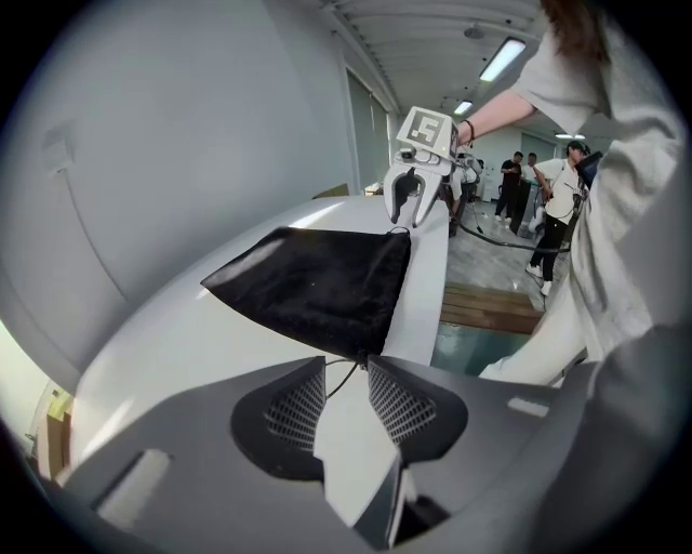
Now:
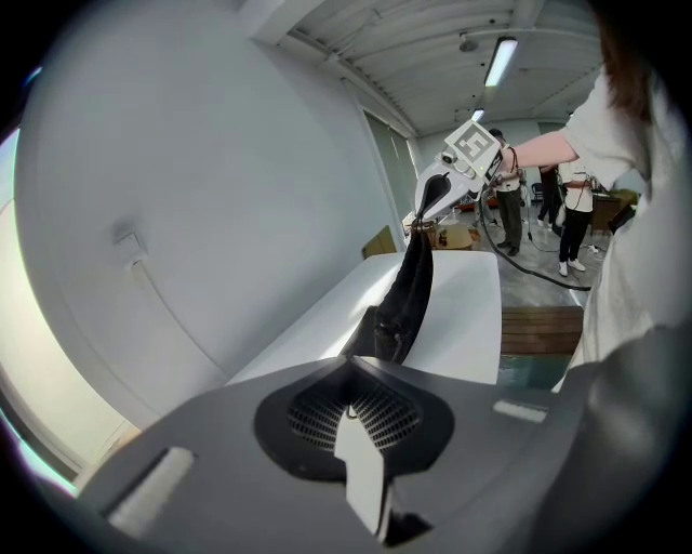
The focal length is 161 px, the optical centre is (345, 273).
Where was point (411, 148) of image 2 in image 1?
[389, 123]
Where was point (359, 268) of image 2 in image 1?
[298, 208]
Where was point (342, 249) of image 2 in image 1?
[287, 190]
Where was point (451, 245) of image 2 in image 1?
hidden
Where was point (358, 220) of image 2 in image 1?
[312, 167]
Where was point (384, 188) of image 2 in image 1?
[349, 147]
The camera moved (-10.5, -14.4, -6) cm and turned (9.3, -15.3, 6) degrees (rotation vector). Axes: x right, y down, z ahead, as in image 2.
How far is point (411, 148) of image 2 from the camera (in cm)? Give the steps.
Match in image 1: (389, 123)
Lens distortion: too large to triangulate
Depth by eye ≈ 384.0 cm
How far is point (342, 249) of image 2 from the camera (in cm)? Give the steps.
Match in image 1: (287, 190)
Lens distortion: too large to triangulate
Depth by eye ≈ 101.2 cm
